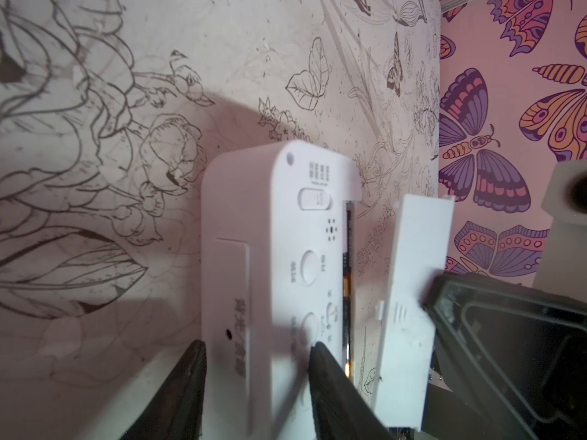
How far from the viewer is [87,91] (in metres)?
0.07

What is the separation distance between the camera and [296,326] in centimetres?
9.1

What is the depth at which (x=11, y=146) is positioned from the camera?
59mm

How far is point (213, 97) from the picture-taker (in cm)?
11.4

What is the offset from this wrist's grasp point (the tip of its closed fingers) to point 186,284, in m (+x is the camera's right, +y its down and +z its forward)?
(-0.034, -0.022, 0.009)

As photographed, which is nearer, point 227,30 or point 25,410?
point 25,410

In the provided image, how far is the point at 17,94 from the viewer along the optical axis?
5.9 centimetres

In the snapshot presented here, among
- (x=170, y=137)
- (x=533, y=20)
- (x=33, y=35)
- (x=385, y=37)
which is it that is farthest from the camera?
(x=533, y=20)

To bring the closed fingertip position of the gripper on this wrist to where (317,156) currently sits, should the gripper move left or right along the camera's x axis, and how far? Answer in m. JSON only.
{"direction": "right", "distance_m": 0.022}

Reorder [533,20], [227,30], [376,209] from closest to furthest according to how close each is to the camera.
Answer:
[227,30], [376,209], [533,20]

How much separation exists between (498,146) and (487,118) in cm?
6.7

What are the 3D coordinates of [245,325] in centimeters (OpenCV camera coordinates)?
(-1.7, 3.4, 8.4)

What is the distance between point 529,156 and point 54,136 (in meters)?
0.77

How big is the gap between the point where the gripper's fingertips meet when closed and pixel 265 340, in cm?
1.8

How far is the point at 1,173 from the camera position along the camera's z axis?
57 millimetres

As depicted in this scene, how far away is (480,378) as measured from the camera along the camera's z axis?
11.8 cm

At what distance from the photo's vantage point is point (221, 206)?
94 mm

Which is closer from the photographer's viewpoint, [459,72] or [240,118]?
[240,118]

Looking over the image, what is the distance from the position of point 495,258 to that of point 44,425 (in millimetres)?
755

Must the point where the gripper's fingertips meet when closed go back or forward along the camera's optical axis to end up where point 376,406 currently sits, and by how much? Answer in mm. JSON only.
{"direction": "forward", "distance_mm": 23}

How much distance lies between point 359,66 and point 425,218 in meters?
0.20

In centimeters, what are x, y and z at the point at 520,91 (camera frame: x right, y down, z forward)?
(47.8, -25.8, 59.9)

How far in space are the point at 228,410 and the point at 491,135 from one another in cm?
75.0

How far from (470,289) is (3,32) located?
18.3cm

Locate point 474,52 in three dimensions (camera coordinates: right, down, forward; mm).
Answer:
(421, -373, 648)

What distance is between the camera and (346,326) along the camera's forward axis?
0.13m

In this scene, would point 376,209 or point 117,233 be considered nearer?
point 117,233
